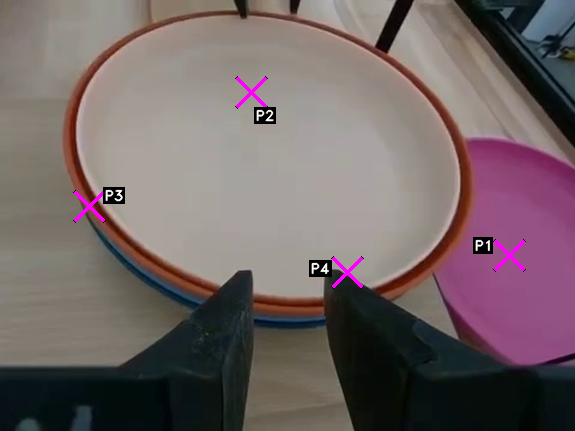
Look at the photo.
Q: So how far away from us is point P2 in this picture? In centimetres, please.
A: 22.1
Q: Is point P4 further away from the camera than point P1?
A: No
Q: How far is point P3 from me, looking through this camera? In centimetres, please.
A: 14.9
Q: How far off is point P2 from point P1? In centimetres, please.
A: 22.0
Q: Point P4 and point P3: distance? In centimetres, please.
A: 11.0
